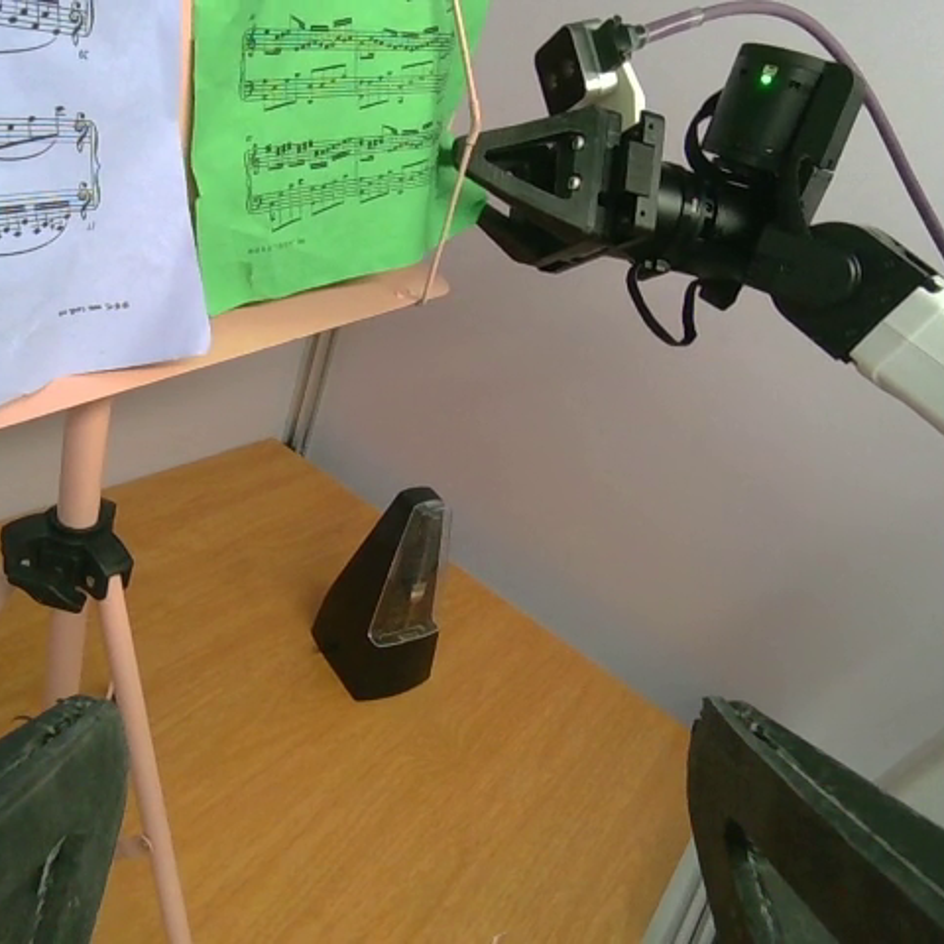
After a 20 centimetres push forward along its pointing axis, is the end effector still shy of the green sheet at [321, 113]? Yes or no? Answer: yes
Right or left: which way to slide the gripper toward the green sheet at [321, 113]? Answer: left
